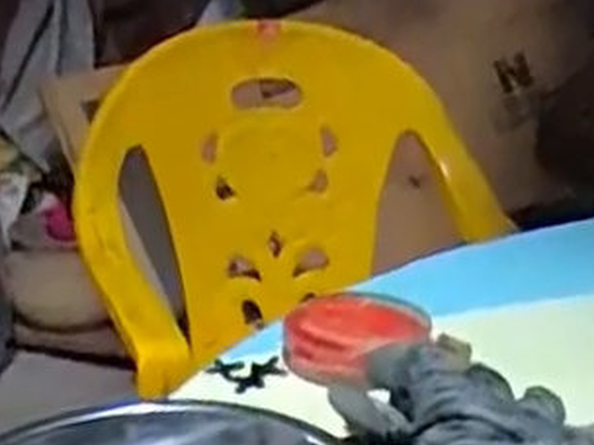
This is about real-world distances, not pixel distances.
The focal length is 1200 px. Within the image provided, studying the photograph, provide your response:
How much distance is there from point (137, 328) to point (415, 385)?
82.2 cm

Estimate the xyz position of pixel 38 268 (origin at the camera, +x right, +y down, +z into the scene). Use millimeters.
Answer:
(-560, 100, 2607)

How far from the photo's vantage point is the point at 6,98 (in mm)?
2817

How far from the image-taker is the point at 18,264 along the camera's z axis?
2.657m

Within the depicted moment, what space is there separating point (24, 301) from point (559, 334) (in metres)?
2.018

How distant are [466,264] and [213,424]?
0.309m

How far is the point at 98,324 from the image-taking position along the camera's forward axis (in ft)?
8.345

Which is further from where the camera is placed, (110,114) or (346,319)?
(110,114)

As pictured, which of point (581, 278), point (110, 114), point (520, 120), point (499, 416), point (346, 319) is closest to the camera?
point (499, 416)

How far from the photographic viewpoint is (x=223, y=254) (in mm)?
1687

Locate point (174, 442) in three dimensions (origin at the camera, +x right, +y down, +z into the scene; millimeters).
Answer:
(-54, 97, 524)

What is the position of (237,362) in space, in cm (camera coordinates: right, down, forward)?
(-3.3, 7.6, 65.3)

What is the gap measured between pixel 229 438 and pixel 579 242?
0.379 metres

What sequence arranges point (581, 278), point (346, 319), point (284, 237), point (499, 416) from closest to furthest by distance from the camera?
point (499, 416) < point (346, 319) < point (581, 278) < point (284, 237)

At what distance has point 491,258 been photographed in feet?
2.586

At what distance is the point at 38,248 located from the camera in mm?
2702

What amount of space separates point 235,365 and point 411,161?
67.40 inches

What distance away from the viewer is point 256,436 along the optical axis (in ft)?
1.687

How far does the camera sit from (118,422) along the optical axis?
0.533 metres

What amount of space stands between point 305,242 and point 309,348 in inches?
42.51

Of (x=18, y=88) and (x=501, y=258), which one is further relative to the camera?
(x=18, y=88)

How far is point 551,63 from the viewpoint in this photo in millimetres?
2752

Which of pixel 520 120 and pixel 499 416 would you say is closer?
pixel 499 416
